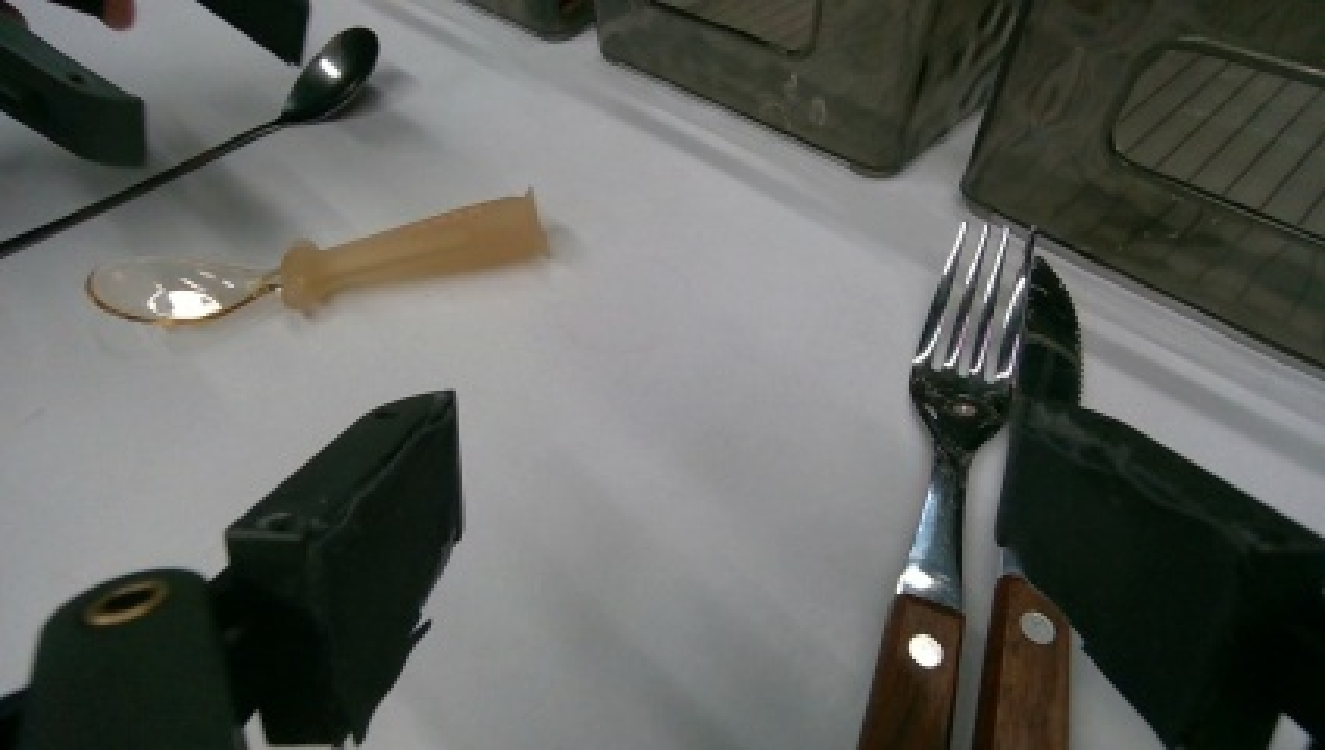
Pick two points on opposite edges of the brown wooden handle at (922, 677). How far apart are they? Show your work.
True span: about 1.4 cm
Edge pixels: (875, 670), (958, 683)
Apparent span = sqrt((958 - 875)^2 + (683 - 670)^2) = 84 px
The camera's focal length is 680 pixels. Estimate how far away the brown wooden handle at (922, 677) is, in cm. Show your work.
Depth = focal length * true span / apparent span = 680 * 1.4 / 84 = 11.3 cm
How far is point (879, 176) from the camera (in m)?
0.227
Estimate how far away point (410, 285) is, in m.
0.208
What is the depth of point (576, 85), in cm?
28.1
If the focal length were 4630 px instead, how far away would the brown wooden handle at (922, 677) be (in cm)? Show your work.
Depth = focal length * true span / apparent span = 4630 * 1.4 / 84 = 77.2 cm
